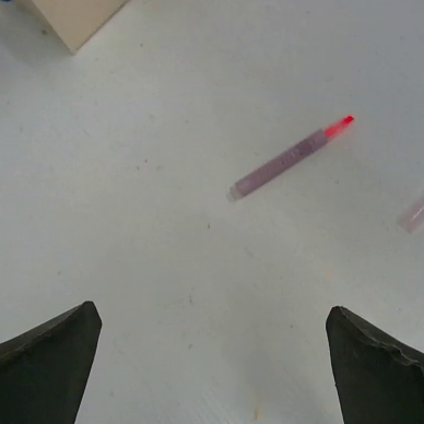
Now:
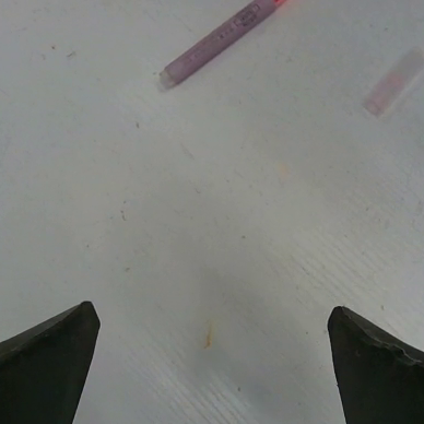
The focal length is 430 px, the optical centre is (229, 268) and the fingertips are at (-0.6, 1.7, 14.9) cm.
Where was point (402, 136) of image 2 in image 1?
out of view
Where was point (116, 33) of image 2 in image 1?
[197, 153]
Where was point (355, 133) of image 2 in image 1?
[391, 245]
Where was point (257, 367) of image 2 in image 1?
out of view
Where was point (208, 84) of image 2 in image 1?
[269, 198]
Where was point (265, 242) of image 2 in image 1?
[310, 331]
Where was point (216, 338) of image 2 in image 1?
[263, 413]
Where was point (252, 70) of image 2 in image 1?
[306, 189]
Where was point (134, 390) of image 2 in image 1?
out of view
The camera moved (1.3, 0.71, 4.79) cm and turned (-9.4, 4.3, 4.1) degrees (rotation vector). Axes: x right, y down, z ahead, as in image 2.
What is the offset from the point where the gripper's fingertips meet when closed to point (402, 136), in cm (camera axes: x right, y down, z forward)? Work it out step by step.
Same point in image 1: out of view, so can't triangulate
Depth ≈ 24.2 cm
Right of the camera ≈ 9.8 cm
Down from the camera ≈ -7.6 cm
Offset = (right, down, depth) - fingertips = (9.8, -7.6, 24.2) - (-0.6, 1.7, 14.9) = (10.4, -9.3, 9.3) cm
Between the fingers? no
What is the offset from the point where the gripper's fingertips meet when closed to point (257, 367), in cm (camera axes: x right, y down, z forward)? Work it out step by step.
Same point in image 1: out of view, so can't triangulate
Depth ≈ 24.1 cm
Right of the camera = (x - centre x) × depth / focal length = (257 - 229) × 24.1 / 430 = 1.6 cm
Down from the camera = (y - centre y) × depth / focal length = (367 - 268) × 24.1 / 430 = 5.5 cm
Offset = (right, down, depth) - fingertips = (1.6, 5.5, 24.1) - (-0.6, 1.7, 14.9) = (2.2, 3.8, 9.2) cm
Between the fingers? no
